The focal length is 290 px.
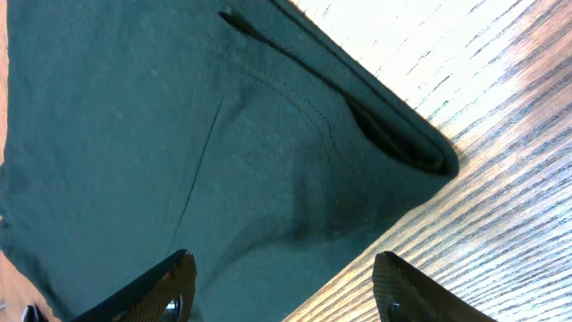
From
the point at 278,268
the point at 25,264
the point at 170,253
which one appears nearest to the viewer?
the point at 278,268

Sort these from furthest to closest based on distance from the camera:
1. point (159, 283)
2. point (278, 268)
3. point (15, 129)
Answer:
point (15, 129), point (278, 268), point (159, 283)

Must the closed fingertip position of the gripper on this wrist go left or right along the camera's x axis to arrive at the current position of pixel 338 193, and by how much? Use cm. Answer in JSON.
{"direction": "right", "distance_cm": 2.7}

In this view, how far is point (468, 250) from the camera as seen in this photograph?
0.120 m

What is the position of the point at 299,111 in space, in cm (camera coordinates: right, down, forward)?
(0.8, -2.4, 14.2)

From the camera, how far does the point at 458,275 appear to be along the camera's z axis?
0.410 feet

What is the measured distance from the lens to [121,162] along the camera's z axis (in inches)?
9.70

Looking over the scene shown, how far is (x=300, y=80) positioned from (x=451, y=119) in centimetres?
6.6

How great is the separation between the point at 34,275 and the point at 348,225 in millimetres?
578

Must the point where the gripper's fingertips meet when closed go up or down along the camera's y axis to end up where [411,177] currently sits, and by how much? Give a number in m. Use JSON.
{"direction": "up", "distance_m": 0.027}

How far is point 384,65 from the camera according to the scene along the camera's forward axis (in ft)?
0.380

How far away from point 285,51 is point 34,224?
504 millimetres

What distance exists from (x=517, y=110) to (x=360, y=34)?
0.062 metres

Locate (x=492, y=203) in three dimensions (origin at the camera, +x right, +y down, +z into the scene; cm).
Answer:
(8.0, 1.7, 11.0)

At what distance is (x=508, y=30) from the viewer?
0.306 feet

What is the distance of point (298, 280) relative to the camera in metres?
0.176

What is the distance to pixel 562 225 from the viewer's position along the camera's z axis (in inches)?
3.97

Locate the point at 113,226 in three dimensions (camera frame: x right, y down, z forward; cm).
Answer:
(-17.1, 6.8, 29.2)

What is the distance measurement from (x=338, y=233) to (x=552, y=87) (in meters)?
0.103

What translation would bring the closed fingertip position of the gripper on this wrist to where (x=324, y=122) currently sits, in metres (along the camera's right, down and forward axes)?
(0.020, -0.052, 0.042)

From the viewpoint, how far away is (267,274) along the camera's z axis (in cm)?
19.0

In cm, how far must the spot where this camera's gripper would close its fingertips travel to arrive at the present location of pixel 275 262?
9.3

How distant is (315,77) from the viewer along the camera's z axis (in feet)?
0.434

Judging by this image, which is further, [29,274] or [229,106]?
[29,274]

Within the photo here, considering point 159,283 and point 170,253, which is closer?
point 159,283

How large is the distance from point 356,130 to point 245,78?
0.065m

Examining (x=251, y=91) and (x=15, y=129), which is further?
(x=15, y=129)
